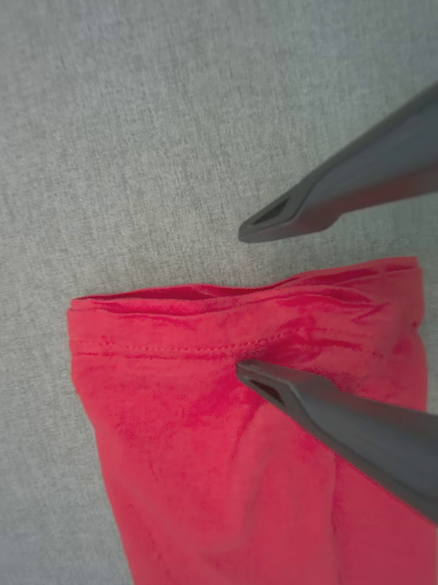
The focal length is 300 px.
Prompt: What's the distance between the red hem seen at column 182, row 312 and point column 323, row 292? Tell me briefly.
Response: Looks like 0.050 meters.

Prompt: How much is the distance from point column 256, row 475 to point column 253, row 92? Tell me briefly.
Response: Roughly 0.146 meters.

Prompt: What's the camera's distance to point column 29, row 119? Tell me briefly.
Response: Around 0.117 meters.

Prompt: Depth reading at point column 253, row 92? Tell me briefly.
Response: Maybe 0.112 meters.

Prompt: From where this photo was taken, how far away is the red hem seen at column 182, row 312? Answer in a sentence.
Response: It's roughly 0.105 meters from the lens.

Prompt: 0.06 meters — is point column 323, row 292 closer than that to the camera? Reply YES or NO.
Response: NO

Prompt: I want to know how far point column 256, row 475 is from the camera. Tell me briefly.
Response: 0.115 meters or so.

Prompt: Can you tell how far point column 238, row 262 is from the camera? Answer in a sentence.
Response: Point column 238, row 262 sits about 0.118 meters away.

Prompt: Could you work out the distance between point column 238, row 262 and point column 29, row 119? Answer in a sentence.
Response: My estimate is 0.099 meters.

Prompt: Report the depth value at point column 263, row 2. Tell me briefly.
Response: Estimated at 0.109 meters.

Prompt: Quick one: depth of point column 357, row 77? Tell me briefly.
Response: Around 0.111 meters.

